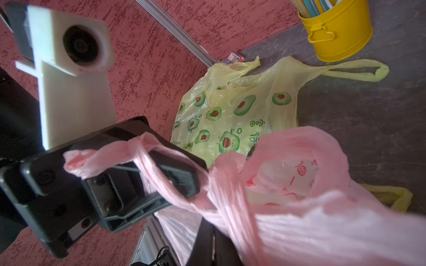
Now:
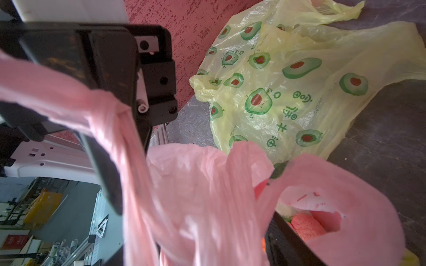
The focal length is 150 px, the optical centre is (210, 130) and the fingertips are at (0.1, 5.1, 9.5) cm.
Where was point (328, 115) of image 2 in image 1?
[280, 124]
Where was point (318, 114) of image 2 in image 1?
[273, 128]
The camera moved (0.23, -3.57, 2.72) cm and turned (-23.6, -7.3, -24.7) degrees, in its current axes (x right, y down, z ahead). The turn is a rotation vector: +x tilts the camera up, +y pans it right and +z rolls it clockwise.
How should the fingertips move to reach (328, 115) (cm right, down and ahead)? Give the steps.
Match in image 1: (280, 124)
Lens distortion: small
Corrected for the turn = (280, 124) rotated by (23.6, 7.3, 24.7) degrees = (320, 97)
Parallax in y = 97 − 115 = -18 px
Pixels from centre = 97 − 130 = -33 px
Depth = (focal length × move down − pixels from centre × move ahead) ÷ parallax = (150 × (-3.57) − (-33) × 2.72) ÷ (-18) = (-535.5 − (-89.76)) ÷ (-18) = -445.74 ÷ (-18) = 24.8 cm
Right of the camera ≈ 19.6 cm
Down from the camera ≈ -2.3 cm
Offset = (right, down, depth) − fingertips = (19.6, -2.3, 24.8) − (0.1, 5.1, 9.5) = (19.5, -7.4, 15.3) cm
Would closing now pinch that exact spot? no
